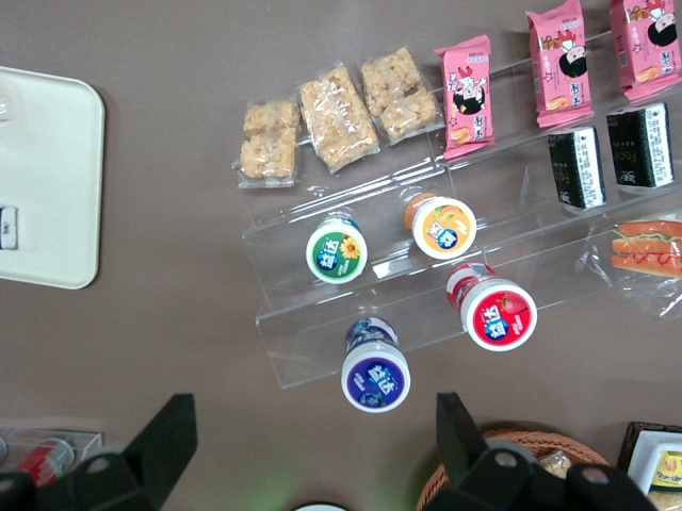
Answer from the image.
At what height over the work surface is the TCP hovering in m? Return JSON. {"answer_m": 0.39}
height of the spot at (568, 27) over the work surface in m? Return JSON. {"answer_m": 0.07}
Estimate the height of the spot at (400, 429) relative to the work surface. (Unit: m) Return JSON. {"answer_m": 0.00}
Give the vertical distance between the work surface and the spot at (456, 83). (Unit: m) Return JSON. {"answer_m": 0.07}
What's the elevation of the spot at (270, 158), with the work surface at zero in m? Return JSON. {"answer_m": 0.06}
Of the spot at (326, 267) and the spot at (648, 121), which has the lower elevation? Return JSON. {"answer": "spot at (648, 121)"}
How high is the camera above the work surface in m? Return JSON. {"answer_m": 0.53}
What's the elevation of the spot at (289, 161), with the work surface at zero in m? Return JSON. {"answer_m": 0.06}
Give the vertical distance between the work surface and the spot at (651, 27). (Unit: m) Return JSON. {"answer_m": 0.07}
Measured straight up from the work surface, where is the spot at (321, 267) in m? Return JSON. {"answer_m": 0.17}
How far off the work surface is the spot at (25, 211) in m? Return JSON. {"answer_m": 0.00}
